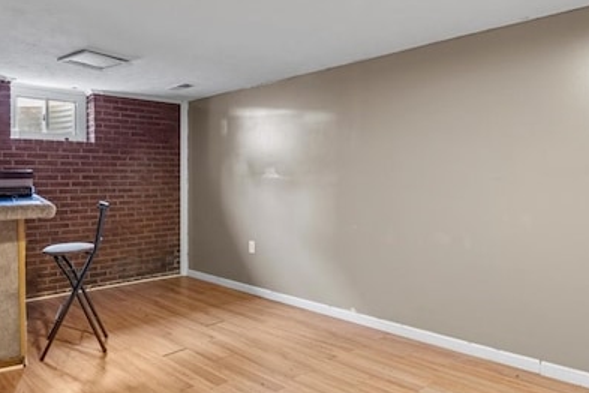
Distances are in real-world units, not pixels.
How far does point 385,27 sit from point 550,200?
1.43m

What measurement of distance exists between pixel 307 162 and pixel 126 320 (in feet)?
6.74

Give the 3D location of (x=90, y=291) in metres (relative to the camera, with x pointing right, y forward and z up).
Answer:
(-2.09, 4.44, -0.97)

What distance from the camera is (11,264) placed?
2.56 metres

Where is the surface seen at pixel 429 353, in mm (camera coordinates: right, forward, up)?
(876, 3223, -1034)

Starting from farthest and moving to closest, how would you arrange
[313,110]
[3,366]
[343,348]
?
[313,110] → [343,348] → [3,366]

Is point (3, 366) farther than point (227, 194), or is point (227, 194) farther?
point (227, 194)

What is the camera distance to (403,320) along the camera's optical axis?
3546mm

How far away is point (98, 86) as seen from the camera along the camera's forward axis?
4247mm

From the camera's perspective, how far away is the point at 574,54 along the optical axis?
2758mm

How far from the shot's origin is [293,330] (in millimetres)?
3564

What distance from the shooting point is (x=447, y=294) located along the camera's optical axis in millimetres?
3326

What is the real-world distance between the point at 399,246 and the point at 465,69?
1.34 meters

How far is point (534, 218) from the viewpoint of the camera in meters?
2.96

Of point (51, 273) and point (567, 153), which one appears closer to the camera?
point (567, 153)

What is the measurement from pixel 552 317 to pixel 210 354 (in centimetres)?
209

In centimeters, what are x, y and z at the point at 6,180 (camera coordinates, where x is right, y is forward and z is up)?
(-207, 302, 11)

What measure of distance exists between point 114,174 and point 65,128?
706mm

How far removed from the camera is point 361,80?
12.1 feet

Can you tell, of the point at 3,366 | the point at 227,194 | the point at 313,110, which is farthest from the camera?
the point at 227,194

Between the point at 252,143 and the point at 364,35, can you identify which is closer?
the point at 364,35

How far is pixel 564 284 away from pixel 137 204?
12.9 ft

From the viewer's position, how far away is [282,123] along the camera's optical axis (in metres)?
4.30
